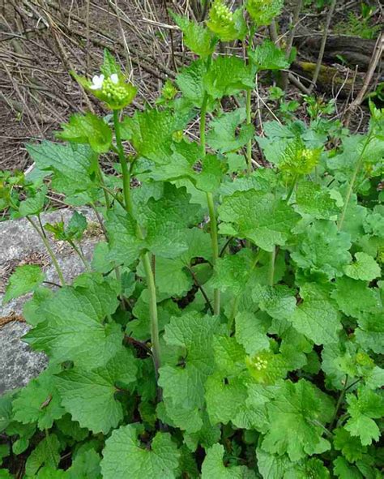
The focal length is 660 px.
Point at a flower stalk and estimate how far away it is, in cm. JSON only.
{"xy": [142, 256], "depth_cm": 75.5}
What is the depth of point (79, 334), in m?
0.785
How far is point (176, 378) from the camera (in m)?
0.778
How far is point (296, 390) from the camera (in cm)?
84.6
